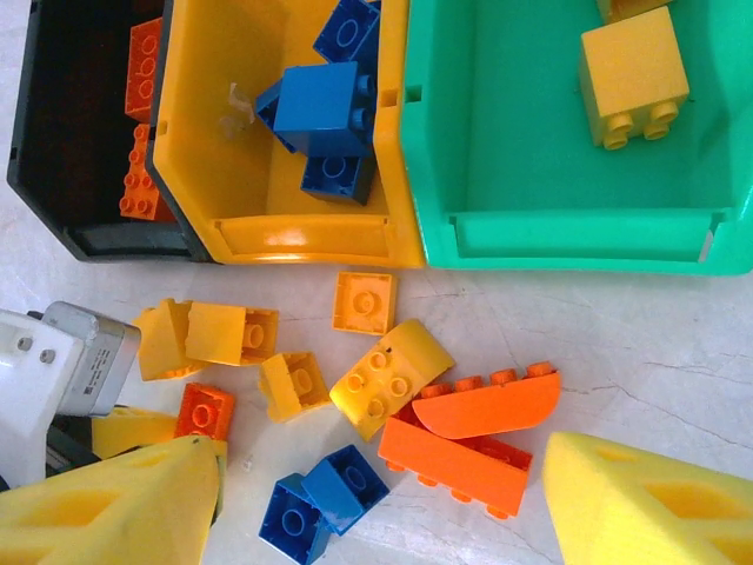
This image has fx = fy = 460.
Measured left/right from the fingertips, the black container located at (88, 241) sits 18.4 centimetres left.
The straight-line distance between the gripper tips and the green container located at (566, 236) is 12.6 centimetres.
Between the yellow container located at (295, 241) and the yellow lego located at (634, 75), my fingertips are closest to the yellow container.
For the fingertips to be even with the black container located at (88, 241), the arm must advance 20.7 centimetres.
